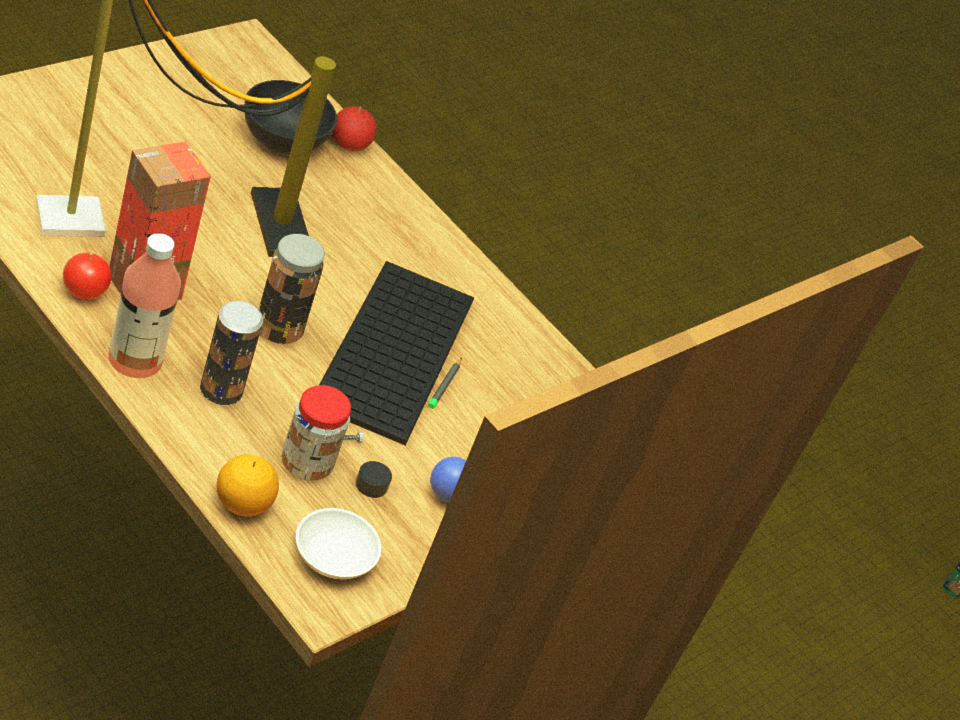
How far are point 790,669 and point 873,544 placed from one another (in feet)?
1.365

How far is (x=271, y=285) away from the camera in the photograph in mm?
2313

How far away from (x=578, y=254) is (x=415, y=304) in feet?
5.447

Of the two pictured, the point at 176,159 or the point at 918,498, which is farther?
the point at 918,498

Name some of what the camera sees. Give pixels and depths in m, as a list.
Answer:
- keyboard (396, 350): 2.398 m
- jar (316, 432): 2.160 m

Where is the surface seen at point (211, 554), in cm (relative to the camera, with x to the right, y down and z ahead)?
(-46.5, 33.7, 322.9)

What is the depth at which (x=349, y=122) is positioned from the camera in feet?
8.691

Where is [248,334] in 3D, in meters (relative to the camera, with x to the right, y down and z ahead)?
(-0.271, -0.030, 2.184)

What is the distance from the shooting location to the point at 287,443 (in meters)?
2.203

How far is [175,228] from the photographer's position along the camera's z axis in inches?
89.43

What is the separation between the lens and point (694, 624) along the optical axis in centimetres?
250.2

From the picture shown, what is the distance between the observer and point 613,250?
13.593 ft

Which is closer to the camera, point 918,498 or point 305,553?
point 305,553

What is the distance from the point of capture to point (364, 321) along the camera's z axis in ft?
7.939

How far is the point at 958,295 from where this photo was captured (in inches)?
172.83

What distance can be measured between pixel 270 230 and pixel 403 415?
353 mm

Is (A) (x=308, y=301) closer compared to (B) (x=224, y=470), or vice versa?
(B) (x=224, y=470)

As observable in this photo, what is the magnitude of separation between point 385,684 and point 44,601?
1.287m
